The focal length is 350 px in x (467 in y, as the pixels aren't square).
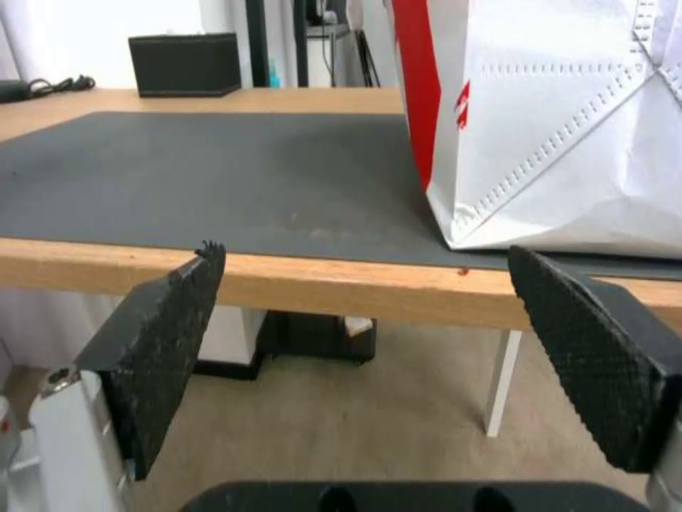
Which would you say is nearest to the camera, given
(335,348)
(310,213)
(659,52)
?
(659,52)

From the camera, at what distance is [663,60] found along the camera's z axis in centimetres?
20.3

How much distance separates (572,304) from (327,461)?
108.8 centimetres

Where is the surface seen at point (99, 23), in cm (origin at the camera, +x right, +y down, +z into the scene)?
(-61.2, -44.0, 86.1)

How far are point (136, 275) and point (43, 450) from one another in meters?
0.240

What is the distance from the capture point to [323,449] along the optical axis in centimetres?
109.8

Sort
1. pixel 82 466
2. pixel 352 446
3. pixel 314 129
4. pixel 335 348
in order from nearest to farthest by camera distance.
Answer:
pixel 82 466 < pixel 314 129 < pixel 352 446 < pixel 335 348

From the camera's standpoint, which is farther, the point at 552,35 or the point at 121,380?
the point at 552,35

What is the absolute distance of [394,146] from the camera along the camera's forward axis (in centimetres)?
48.1

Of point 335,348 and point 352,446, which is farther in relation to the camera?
point 335,348

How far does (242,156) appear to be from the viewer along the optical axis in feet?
1.535

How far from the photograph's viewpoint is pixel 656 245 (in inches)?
9.30

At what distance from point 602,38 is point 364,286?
0.185 meters

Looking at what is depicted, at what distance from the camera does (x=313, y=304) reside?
253mm

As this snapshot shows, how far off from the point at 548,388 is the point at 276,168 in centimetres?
126.2

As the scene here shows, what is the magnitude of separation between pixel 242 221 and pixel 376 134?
0.272 metres

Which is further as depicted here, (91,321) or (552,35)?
(91,321)

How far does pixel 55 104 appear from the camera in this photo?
75.5 centimetres

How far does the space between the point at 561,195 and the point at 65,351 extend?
166.6cm

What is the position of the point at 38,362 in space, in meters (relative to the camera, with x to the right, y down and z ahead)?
(-1.209, 0.312, 1.362)

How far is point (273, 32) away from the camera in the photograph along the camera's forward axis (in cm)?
120.8

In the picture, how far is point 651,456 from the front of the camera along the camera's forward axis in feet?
0.239

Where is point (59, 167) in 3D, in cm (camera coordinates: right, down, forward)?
(-37.7, -8.9, 45.5)
